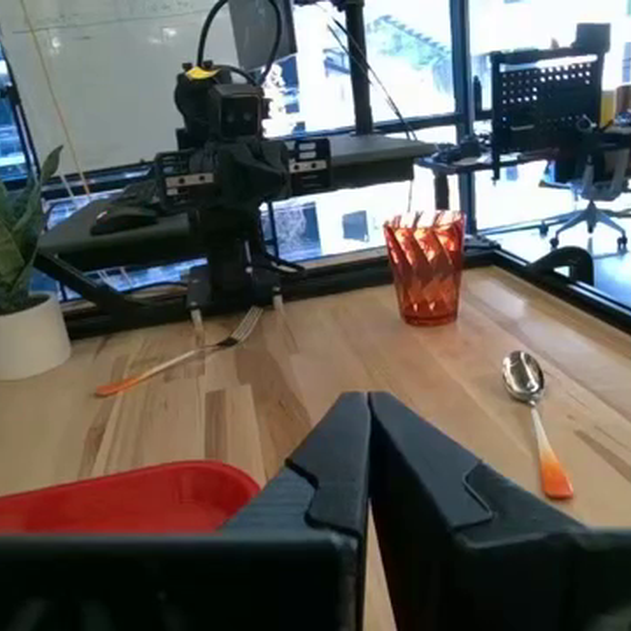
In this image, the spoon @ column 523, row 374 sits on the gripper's right.
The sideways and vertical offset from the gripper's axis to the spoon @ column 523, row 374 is 0.162 meters to the right and 0.157 meters down.
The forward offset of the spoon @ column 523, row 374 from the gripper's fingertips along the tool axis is 0.337 meters.
